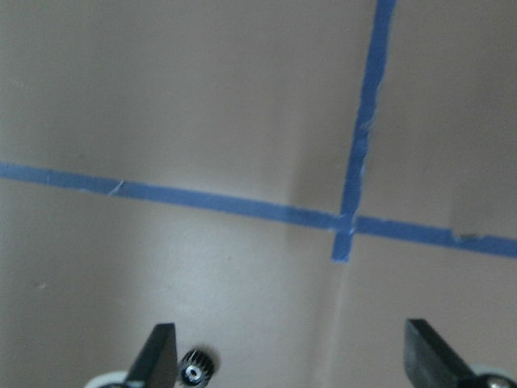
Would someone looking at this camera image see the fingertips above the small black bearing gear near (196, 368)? yes
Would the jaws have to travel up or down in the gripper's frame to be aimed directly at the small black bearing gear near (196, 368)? down
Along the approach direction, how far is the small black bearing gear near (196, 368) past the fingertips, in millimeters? 67 mm
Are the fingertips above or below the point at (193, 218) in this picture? below
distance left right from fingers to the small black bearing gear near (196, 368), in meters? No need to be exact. 0.05 m left
